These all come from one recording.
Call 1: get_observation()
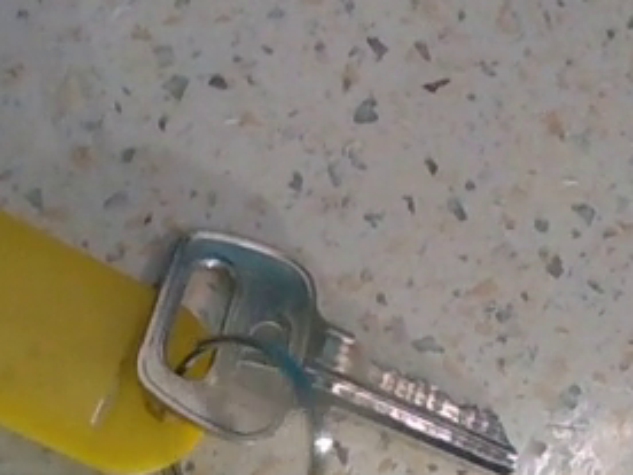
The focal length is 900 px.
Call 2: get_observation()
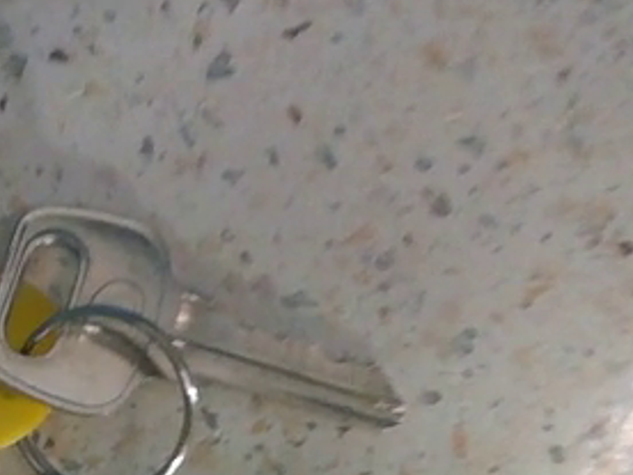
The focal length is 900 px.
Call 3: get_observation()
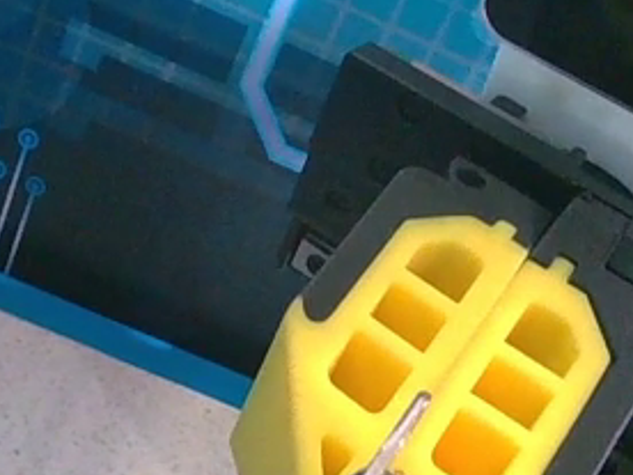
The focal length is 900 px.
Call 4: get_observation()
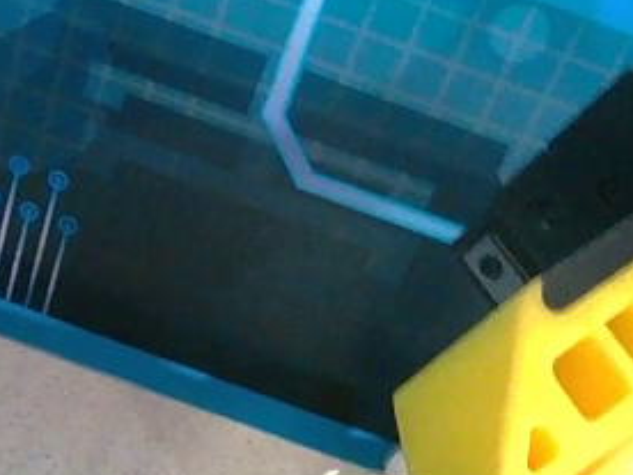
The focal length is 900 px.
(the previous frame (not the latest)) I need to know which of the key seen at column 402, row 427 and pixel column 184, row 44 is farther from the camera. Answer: pixel column 184, row 44
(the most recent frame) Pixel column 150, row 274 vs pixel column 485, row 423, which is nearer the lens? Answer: pixel column 485, row 423
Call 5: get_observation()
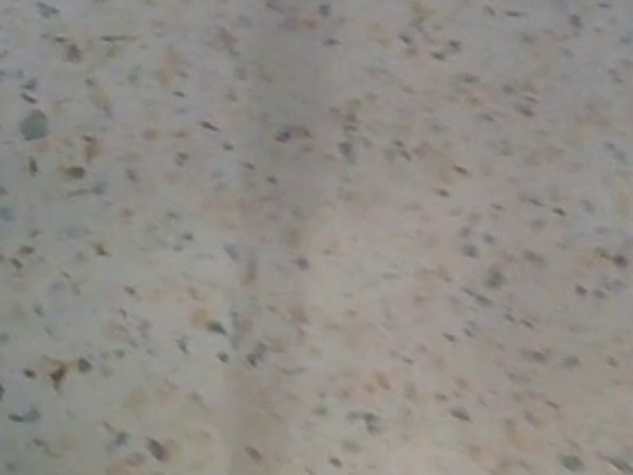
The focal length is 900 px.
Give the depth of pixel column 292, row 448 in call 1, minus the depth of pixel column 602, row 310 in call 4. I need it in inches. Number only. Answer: -1.1
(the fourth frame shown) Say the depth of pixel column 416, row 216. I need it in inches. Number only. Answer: 29.5
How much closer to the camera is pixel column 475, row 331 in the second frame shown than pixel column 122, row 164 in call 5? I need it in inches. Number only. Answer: 1.0
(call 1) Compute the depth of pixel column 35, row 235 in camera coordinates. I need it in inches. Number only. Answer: 4.1
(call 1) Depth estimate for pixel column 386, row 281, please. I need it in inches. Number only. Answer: 4.7
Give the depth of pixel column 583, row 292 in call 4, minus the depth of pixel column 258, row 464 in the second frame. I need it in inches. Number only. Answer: 1.1
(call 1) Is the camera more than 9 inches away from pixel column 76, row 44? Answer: nope
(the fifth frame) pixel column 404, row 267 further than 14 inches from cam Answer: nope
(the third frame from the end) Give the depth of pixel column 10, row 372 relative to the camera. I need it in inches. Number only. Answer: 27.0
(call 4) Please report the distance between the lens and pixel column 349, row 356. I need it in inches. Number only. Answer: 31.9
